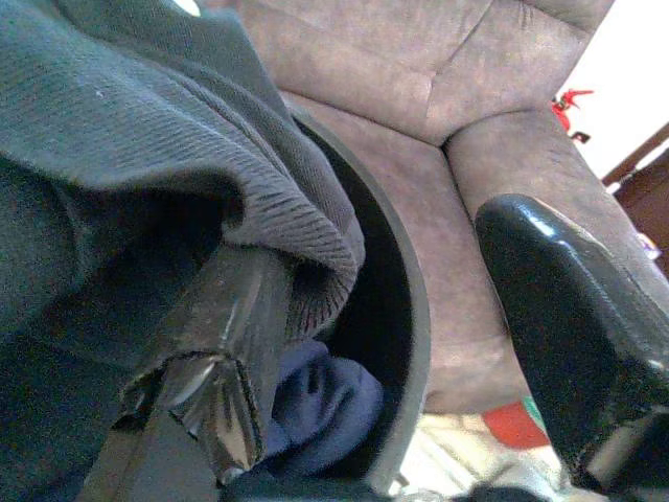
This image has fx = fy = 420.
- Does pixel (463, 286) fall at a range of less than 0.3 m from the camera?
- No.
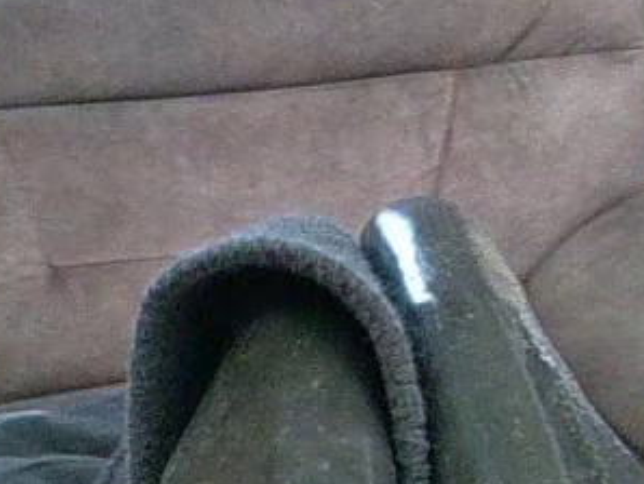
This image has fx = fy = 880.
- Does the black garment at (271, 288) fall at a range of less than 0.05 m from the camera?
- No.
